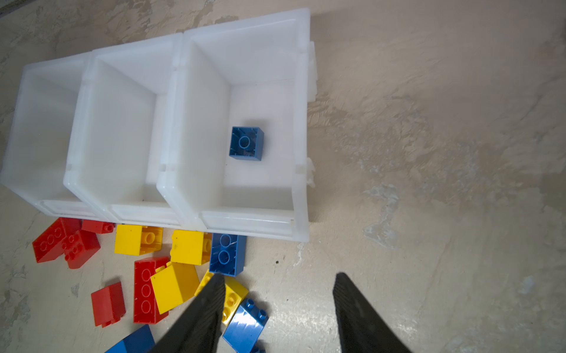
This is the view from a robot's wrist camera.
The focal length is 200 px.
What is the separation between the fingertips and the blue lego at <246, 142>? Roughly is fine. It measures 0.16 metres.
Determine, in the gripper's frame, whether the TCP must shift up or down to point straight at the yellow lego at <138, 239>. Move down.
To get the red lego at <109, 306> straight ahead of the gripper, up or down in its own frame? Move the gripper down.
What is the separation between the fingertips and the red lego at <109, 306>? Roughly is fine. It measures 0.29 metres.
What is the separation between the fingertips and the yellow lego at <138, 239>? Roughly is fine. It measures 0.22 metres.
